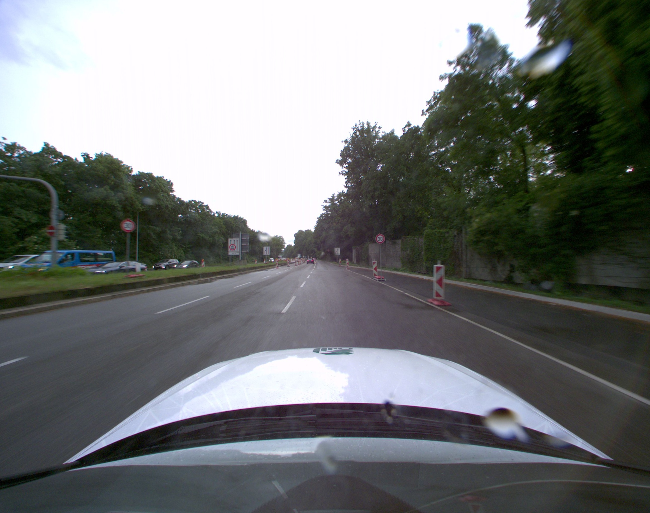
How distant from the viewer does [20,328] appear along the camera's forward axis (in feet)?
17.6

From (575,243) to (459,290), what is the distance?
417 cm

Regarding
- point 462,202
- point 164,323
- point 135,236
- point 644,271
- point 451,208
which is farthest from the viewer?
point 135,236

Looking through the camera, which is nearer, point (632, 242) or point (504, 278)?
point (632, 242)

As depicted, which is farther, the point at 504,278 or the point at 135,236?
the point at 135,236

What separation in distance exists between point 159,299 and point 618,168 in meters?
18.0

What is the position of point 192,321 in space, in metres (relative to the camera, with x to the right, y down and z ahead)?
(-3.39, 1.61, 6.02)

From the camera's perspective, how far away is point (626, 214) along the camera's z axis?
7.08 meters

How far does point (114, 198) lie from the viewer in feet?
104

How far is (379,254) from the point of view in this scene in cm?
3579

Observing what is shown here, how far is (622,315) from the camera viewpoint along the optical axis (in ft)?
18.9

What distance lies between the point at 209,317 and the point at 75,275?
11702 mm

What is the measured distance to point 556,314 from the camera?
6054mm

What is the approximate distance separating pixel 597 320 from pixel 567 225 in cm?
461

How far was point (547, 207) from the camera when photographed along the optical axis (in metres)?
8.02

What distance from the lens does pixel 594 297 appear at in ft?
25.5

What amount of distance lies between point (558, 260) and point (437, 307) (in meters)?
5.41

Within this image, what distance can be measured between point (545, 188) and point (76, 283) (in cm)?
1784

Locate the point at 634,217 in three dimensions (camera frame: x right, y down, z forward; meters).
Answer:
(8.82, -1.08, 7.05)

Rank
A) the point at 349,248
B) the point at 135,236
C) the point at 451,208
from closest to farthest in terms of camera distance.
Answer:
the point at 451,208 → the point at 135,236 → the point at 349,248

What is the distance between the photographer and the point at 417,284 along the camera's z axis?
1318 cm

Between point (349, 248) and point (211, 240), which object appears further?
point (349, 248)

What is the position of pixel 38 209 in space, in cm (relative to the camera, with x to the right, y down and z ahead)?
(-3261, -510, 2727)
